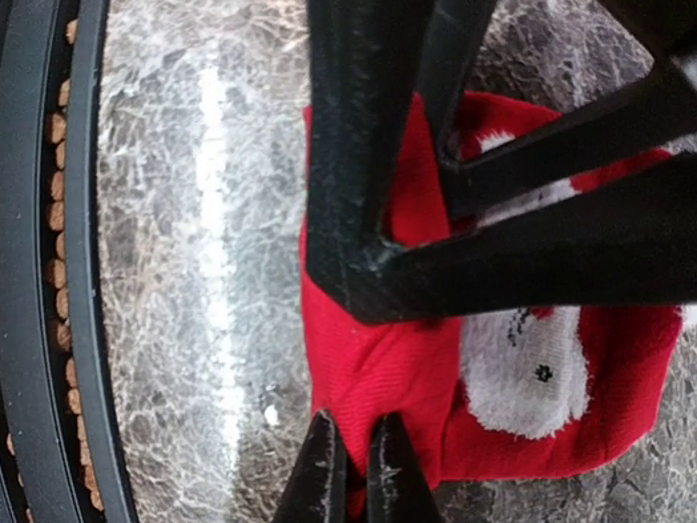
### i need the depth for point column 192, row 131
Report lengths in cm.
Looks like 10.3 centimetres.

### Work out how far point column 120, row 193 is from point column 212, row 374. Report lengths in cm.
5.0 centimetres

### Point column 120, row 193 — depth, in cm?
Point column 120, row 193 sits about 10.3 centimetres away.

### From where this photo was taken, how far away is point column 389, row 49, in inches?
It's 1.6 inches away.

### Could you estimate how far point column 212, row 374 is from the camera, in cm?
Maybe 10.2 centimetres.

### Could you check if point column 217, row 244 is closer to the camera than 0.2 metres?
Yep

